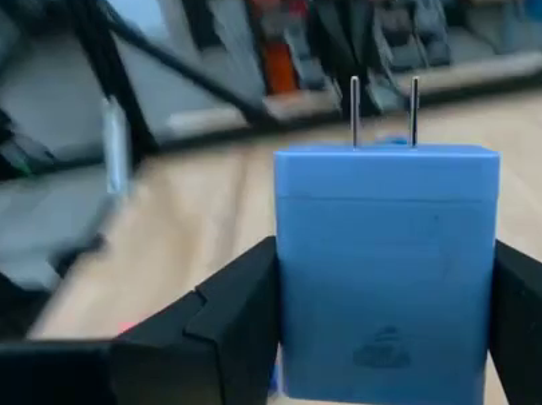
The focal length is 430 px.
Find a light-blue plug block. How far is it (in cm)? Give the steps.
Pixel: (387, 205)
Edge pixels: (282, 274), (491, 278)
Size in the image = sqrt((491 - 282)^2 + (278 - 274)^2) = 209 px
Real size: about 4.1 cm
Depth = focal length * real size / size in the image = 430 * 4.1 / 209 = 8.4 cm
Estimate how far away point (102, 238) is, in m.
0.522
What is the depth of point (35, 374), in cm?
3.5
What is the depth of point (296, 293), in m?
0.086
